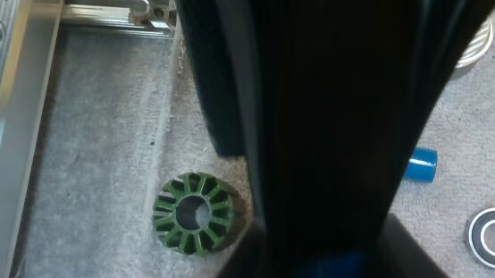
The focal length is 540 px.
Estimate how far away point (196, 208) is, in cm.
26.1
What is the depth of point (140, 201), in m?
0.294
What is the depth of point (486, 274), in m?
0.278
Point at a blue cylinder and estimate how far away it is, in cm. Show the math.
Pixel: (422, 167)
Edges: (418, 180), (425, 148)
Span in the image = √((425 − 418)² + (180 − 148)²) = 33 px
Physical span ≈ 1.7 cm
Distance = focal length × physical span ÷ span in the image = 540 × 1.7 ÷ 33 = 27.8 cm
